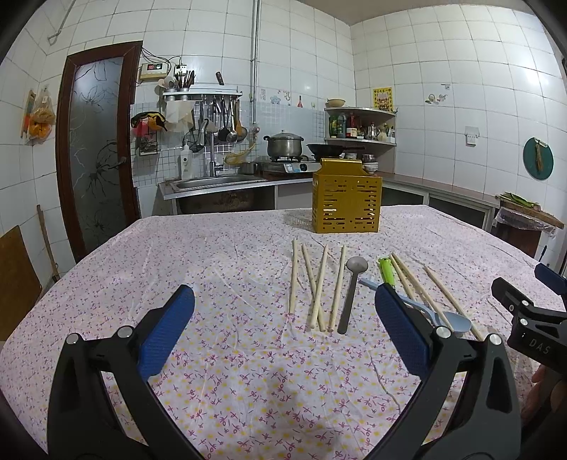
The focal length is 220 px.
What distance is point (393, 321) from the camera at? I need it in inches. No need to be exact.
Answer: 3 in
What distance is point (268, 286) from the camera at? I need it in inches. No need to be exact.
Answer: 12 in
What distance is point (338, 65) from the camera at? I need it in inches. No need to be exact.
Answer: 76 in
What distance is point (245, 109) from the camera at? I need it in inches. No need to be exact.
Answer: 61 in
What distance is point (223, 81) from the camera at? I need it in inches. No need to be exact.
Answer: 54 in
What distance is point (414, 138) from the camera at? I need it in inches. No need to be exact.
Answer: 69 in
